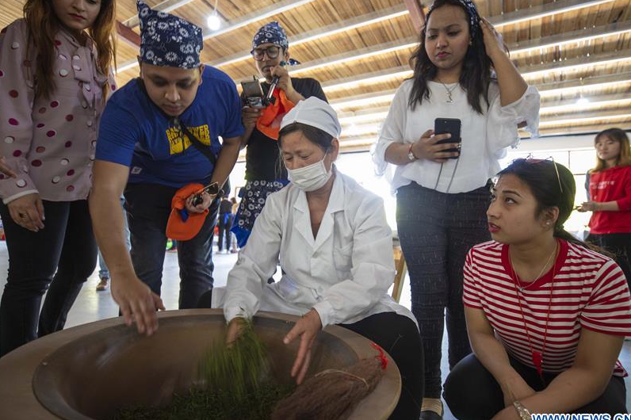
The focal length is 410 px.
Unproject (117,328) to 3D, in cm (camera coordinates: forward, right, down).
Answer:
(93, -46, 27)

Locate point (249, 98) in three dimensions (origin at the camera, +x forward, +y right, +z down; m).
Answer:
(1.81, -0.30, -0.50)

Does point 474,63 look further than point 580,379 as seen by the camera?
Yes

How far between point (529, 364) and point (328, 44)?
5.54 metres

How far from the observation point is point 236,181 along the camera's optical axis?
14147 millimetres

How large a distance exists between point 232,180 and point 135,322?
13.2 metres

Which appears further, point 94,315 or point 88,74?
point 94,315

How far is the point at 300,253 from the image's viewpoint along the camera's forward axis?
1.34m

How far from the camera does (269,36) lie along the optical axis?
203 centimetres

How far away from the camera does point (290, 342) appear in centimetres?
97

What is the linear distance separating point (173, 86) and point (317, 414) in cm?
117

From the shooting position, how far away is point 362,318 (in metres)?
1.19

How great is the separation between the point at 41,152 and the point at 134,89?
0.38 meters

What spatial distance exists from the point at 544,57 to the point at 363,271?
675 centimetres

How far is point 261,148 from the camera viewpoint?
1908 mm

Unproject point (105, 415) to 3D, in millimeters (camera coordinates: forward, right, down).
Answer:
(860, -447, 437)

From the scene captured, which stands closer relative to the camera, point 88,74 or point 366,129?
point 88,74

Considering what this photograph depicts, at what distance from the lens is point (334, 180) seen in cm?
143

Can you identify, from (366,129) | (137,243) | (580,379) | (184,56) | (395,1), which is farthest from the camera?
(366,129)

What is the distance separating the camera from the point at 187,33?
1.38 meters

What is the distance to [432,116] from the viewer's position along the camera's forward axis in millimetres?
1621

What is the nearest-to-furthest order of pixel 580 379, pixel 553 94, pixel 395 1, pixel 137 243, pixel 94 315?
pixel 580 379 → pixel 137 243 → pixel 94 315 → pixel 395 1 → pixel 553 94

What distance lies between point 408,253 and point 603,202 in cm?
239
